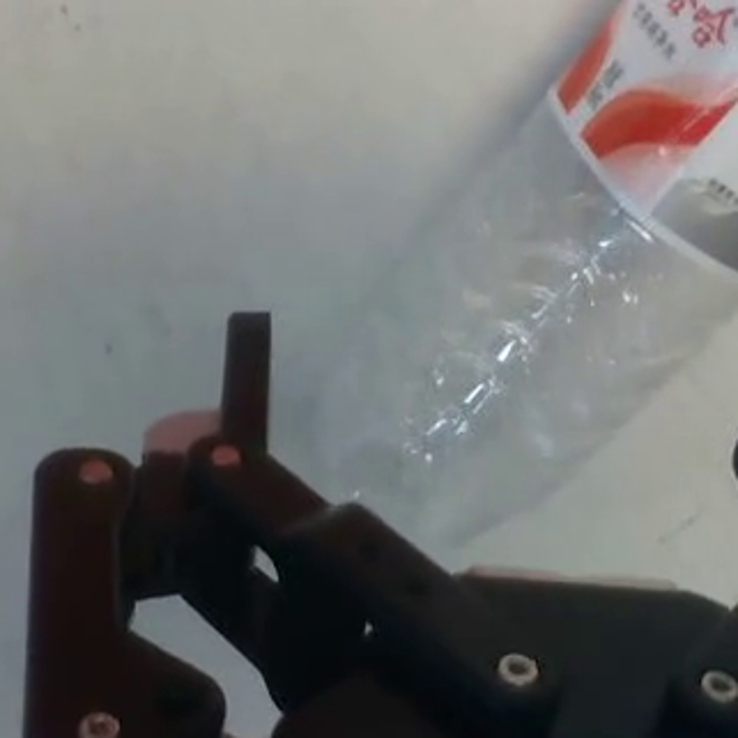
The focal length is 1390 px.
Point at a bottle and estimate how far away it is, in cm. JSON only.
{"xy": [718, 125], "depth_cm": 29.7}
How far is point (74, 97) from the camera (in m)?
0.34
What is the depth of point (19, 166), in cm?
35.0
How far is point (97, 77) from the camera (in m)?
0.34
